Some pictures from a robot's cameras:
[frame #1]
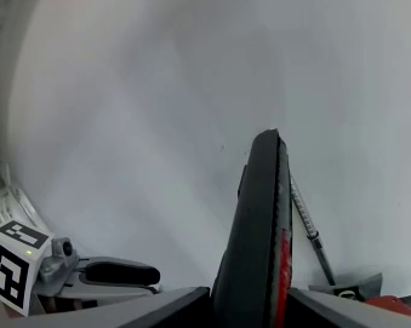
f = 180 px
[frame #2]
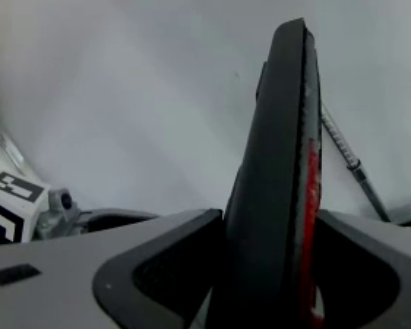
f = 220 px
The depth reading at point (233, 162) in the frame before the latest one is 0.543 m.
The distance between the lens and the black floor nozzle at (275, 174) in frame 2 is 0.091 m.
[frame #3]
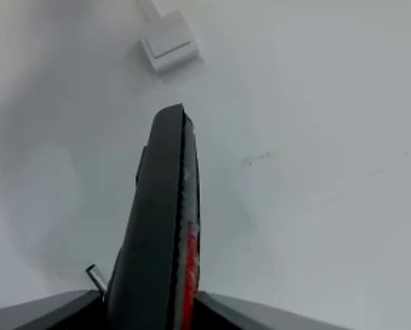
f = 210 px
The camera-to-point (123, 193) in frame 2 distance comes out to 1.356 m.
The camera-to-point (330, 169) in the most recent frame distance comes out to 0.475 m.
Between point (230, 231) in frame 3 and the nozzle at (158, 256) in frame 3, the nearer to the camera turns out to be the nozzle at (158, 256) in frame 3.
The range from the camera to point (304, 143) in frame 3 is 0.462 m.
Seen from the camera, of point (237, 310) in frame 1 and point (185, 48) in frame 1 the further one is point (185, 48) in frame 1.
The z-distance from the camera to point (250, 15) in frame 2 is 0.397 m.
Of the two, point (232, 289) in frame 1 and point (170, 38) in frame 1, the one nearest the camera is point (232, 289) in frame 1.
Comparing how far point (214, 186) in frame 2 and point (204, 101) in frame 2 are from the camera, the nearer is point (204, 101) in frame 2.
